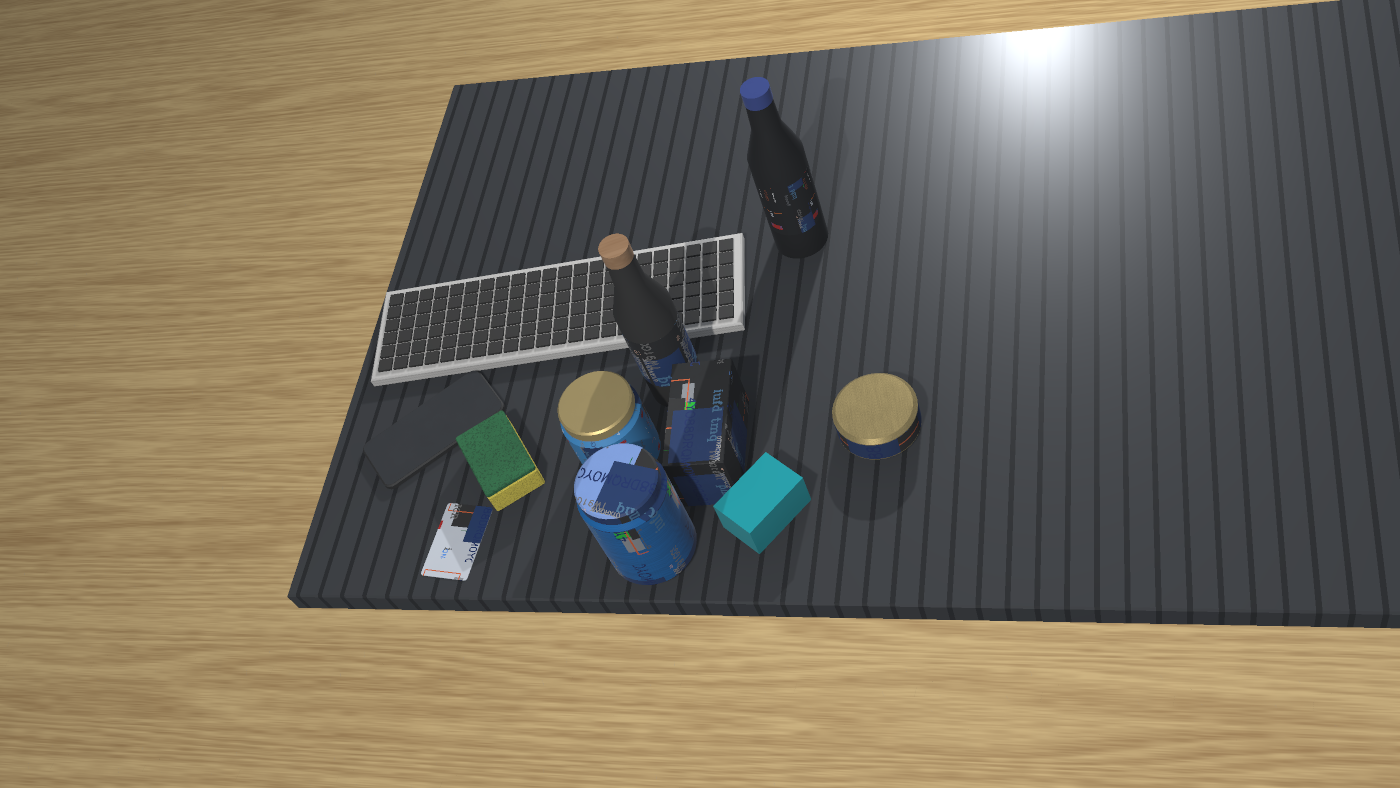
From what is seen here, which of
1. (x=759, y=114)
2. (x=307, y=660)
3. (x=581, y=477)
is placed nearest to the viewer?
(x=581, y=477)

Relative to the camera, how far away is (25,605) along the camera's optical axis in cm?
266.9

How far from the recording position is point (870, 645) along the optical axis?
219.5 cm

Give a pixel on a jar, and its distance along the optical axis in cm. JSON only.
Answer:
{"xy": [635, 514], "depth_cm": 134.4}

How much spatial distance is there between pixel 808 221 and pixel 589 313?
0.263 m

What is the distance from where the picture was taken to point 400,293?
1738 millimetres

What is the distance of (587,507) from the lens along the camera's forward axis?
1.354m

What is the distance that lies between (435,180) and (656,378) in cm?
51.4

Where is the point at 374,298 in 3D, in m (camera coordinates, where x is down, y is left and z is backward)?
(-0.186, 0.634, -2.882)

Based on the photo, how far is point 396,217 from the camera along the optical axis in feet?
9.835

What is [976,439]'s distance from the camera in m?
1.442

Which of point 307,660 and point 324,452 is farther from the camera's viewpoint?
point 324,452

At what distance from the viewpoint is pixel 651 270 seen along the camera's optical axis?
165.9 cm

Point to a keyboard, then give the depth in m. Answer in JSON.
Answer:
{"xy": [550, 311], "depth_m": 1.660}

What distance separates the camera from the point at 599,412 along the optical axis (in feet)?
4.774

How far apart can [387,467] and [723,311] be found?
1.318 feet

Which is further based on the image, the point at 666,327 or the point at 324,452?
the point at 324,452

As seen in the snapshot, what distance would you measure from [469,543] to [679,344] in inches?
11.83

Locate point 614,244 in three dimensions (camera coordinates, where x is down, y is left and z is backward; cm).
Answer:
(-14.1, 8.1, -139.4)
